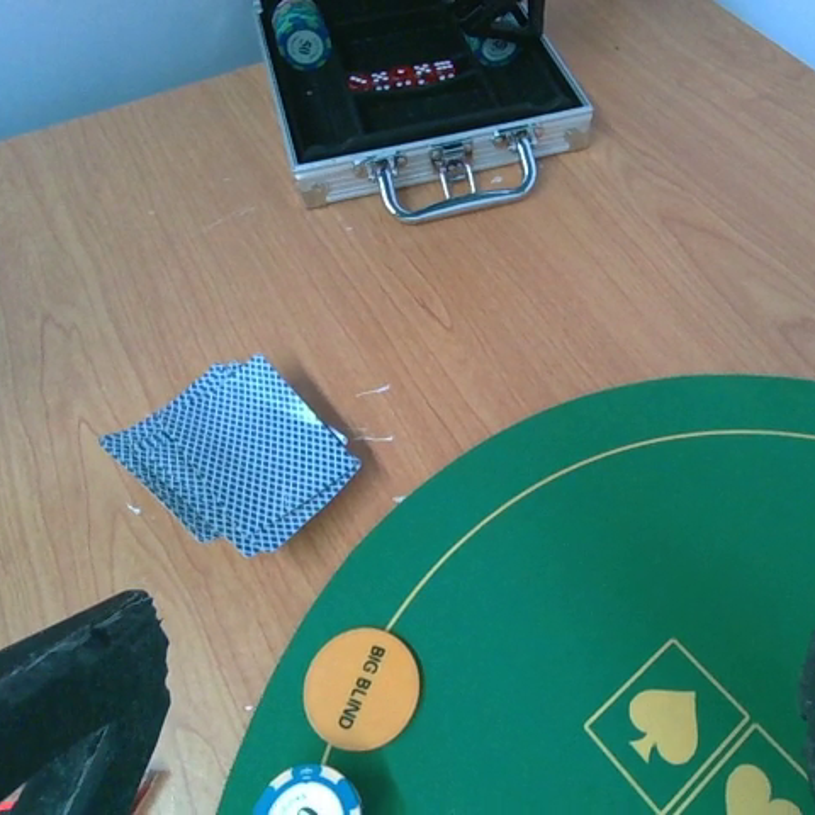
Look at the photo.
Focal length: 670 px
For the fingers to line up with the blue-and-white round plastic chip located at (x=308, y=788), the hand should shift 2.6 in to the left.
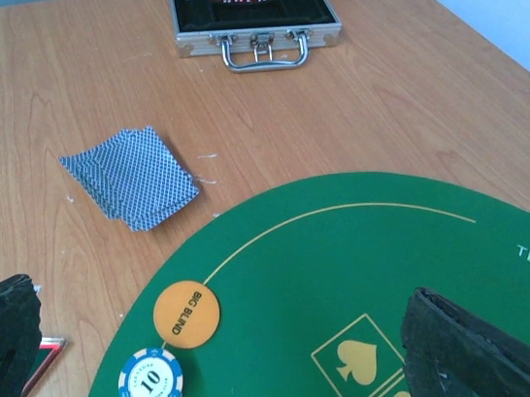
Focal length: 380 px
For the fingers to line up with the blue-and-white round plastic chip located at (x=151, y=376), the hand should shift 1.8 in to the left.
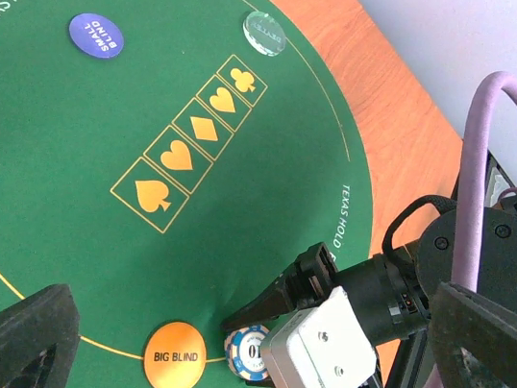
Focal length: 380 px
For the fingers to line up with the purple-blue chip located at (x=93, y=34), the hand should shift 5.6 in to the left.
